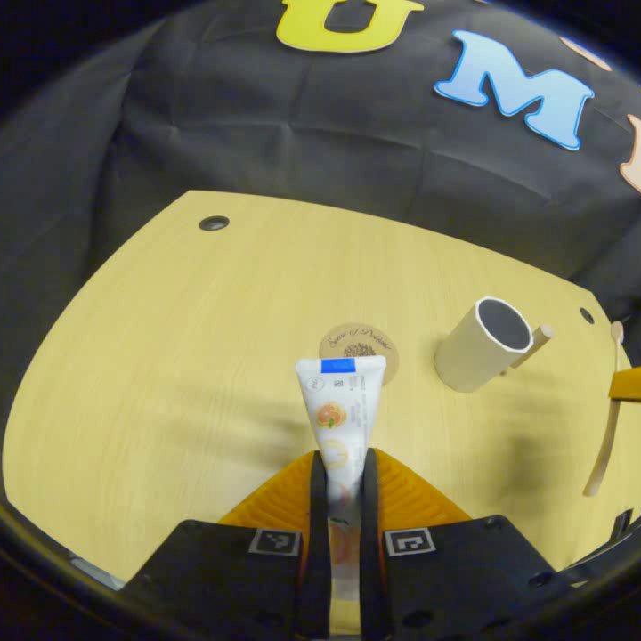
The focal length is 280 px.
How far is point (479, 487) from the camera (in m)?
0.264
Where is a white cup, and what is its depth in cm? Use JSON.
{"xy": [489, 341], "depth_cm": 28.3}
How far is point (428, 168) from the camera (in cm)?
58.1
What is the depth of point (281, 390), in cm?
31.1
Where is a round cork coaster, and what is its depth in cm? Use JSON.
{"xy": [354, 339], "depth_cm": 38.2}
